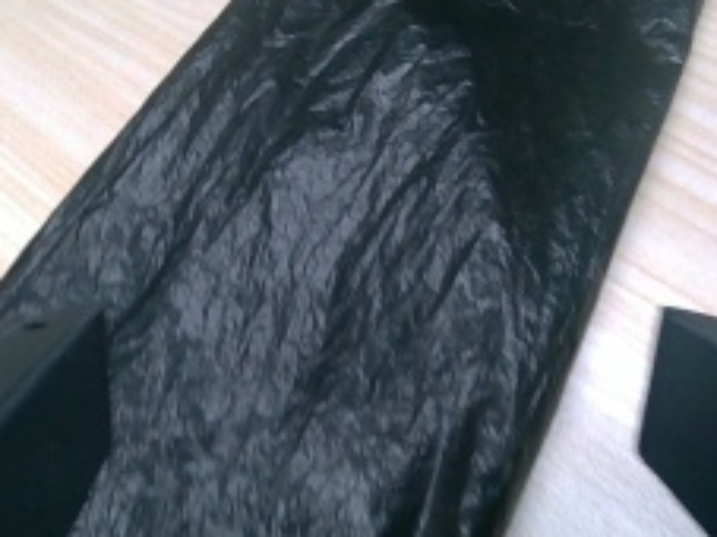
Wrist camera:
1. In three-dimensional space, how far apart are the bag seen at (352,320) and the spot at (247,437)? (Unit: mm)
34 mm
2. Of the spot at (658,112) and the spot at (247,437), which is a longer way from the camera?
The spot at (658,112)
3. When you look at this picture and think about how far things are from the camera, which would you say is nearer, the bag seen at (352,320) or the spot at (273,39)?
The bag seen at (352,320)
4. Of the two, the spot at (374,191) and the spot at (187,386), which is closest to the camera?
The spot at (187,386)
